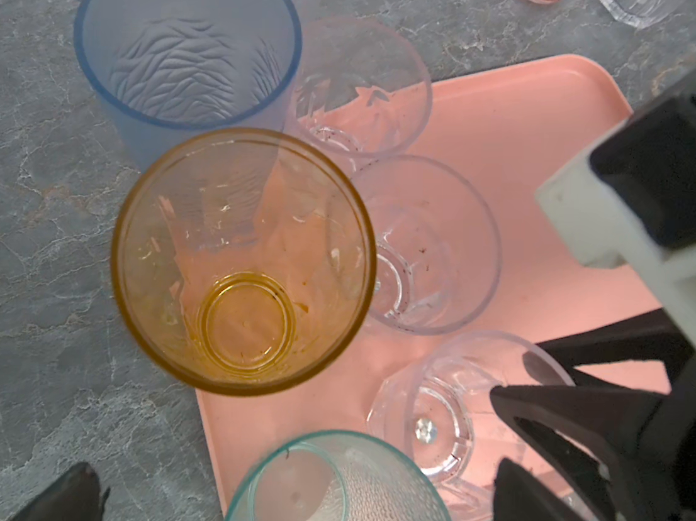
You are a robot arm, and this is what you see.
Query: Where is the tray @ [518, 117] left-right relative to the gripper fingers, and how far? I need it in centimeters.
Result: 18.3 cm right
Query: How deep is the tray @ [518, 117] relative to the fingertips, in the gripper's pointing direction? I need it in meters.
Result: About 0.285 m
